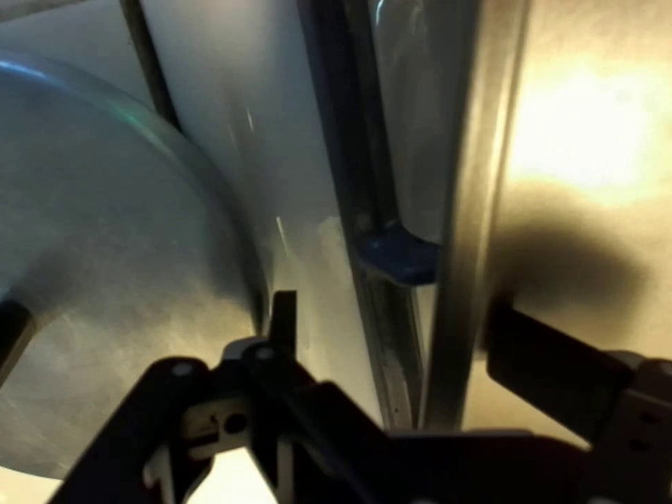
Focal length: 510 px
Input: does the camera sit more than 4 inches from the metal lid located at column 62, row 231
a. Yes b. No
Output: a
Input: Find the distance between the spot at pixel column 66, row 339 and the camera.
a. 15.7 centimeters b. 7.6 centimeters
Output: a
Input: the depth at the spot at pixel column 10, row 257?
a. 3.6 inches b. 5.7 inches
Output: b
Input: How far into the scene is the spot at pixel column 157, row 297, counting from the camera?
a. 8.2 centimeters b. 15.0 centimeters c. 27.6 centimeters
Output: b
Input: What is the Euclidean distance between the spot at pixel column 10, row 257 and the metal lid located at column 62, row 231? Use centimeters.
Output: 2.0 centimeters
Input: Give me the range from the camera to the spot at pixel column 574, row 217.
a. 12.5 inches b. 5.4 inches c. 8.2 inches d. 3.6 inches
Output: b
